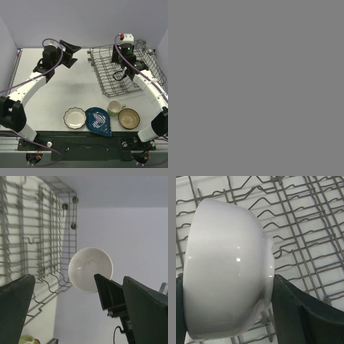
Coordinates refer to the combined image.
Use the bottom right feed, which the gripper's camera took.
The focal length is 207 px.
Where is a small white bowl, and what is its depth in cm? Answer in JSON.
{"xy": [228, 257], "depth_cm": 11.6}
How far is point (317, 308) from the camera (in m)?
0.084
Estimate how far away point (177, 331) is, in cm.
10.8
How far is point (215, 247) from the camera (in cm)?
11.7
